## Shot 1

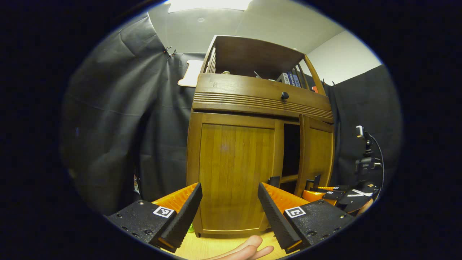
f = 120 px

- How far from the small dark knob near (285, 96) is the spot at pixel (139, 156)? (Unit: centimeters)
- about 74.2 centimeters
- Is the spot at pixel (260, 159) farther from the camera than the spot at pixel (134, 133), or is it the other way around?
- the spot at pixel (134, 133)
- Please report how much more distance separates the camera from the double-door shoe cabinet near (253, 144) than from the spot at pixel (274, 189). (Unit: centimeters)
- about 17.0 centimeters
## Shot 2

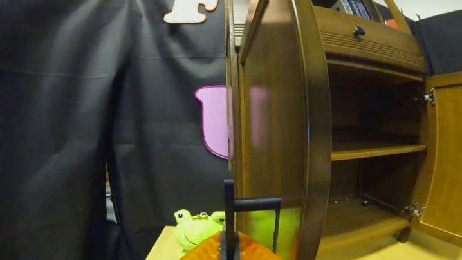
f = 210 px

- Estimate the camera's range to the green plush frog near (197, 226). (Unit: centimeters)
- about 41.5 centimeters
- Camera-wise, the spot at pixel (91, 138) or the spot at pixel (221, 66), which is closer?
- the spot at pixel (91, 138)
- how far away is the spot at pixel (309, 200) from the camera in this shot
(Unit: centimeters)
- about 11.2 centimeters
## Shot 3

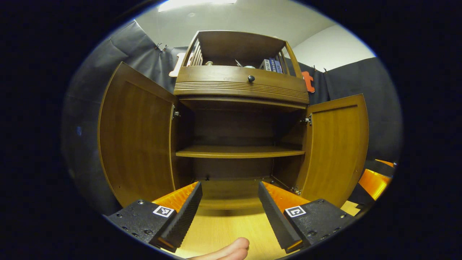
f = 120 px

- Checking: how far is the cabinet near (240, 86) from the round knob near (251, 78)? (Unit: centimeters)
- about 5.3 centimeters
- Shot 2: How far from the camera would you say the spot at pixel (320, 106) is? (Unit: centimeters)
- about 11.6 centimeters
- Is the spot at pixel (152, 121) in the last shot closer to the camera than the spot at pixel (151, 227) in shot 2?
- yes
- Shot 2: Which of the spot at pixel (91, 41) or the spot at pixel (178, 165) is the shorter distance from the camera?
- the spot at pixel (91, 41)
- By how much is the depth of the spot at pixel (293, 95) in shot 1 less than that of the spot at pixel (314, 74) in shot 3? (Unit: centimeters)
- 49.7 centimeters
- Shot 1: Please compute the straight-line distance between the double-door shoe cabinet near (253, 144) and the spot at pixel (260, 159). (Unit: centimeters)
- about 4.9 centimeters
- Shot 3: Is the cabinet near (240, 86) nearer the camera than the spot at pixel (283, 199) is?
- no
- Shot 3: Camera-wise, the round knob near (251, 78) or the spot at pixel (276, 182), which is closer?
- the round knob near (251, 78)
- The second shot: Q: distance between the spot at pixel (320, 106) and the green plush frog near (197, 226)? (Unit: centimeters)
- about 42.0 centimeters
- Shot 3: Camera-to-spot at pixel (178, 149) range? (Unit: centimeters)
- about 39.9 centimeters
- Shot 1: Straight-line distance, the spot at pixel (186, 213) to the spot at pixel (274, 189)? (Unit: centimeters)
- about 10.4 centimeters
